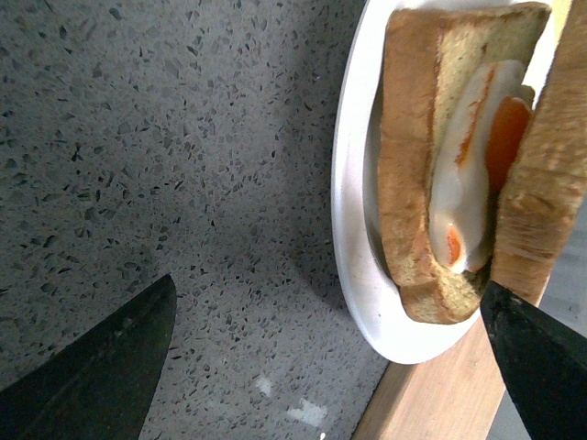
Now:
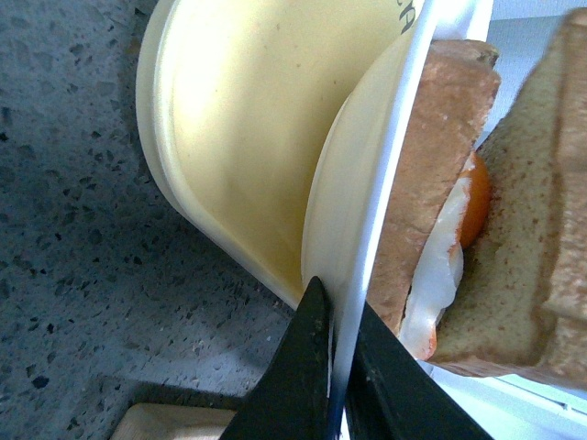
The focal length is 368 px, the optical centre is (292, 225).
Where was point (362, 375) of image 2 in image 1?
on the gripper
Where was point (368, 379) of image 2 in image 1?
on the gripper
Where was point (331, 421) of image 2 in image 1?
on the gripper
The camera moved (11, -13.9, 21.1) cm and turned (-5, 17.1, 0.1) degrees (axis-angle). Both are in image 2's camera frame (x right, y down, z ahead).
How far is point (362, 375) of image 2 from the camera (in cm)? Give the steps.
Match in image 1: it moves with the camera, so can't triangulate
Depth ≈ 6.8 cm
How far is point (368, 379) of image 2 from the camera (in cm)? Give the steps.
Match in image 1: it moves with the camera, so can't triangulate
Depth ≈ 6.5 cm
